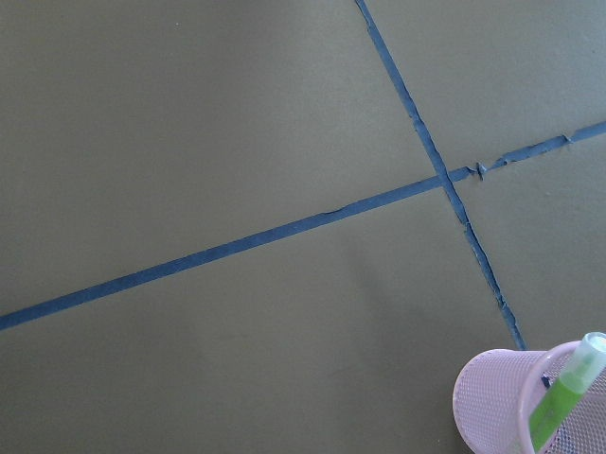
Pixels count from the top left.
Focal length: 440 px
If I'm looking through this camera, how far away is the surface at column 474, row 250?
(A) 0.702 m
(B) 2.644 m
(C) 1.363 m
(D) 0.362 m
D

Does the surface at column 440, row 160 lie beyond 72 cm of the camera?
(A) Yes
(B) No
B

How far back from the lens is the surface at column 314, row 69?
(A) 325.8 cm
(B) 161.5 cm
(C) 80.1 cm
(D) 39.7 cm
D

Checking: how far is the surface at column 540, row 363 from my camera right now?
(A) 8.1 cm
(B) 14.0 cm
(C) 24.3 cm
C

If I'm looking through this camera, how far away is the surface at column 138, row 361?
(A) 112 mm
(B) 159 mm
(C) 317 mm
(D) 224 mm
C

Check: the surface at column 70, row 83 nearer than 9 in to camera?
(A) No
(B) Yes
A

